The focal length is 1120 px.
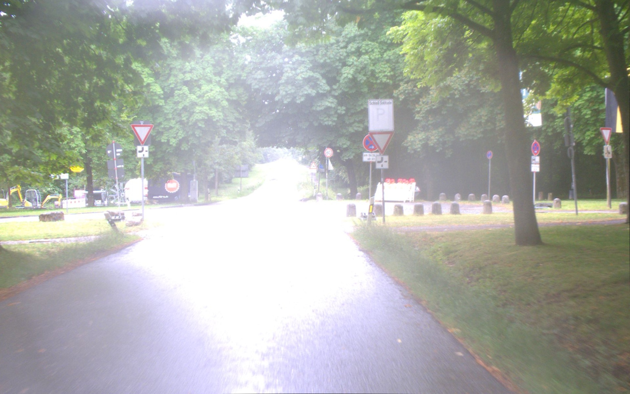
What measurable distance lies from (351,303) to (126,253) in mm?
10270

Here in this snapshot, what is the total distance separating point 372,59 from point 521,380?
63280 millimetres

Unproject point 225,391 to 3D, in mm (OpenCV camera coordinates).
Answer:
(-624, 1410, 8049)

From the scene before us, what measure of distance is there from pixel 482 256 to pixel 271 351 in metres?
16.5

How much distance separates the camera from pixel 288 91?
3122 inches

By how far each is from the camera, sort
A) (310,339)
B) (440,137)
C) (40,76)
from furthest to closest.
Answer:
(440,137) > (40,76) > (310,339)

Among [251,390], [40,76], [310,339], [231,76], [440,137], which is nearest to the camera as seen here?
[251,390]

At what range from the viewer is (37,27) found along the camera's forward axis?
24.4 metres

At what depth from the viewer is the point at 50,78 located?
28.9 m

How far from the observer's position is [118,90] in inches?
1101

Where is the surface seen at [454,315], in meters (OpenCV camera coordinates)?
(1.67, 1.44, 13.27)

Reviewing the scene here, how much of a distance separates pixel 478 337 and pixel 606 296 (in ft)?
18.1

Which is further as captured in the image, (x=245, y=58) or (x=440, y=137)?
(x=245, y=58)

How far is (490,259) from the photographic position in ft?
80.4

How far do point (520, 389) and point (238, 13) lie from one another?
15588 mm

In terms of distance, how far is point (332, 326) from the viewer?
11.6 m

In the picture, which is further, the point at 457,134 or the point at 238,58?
the point at 238,58

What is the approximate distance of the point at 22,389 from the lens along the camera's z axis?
26.9ft

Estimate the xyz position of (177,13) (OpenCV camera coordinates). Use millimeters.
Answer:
(-3343, -4417, 27813)

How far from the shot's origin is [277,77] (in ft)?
244

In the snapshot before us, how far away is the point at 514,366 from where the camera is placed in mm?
9661

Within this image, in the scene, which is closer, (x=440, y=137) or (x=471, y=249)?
(x=471, y=249)

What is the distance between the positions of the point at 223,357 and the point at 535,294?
32.3ft
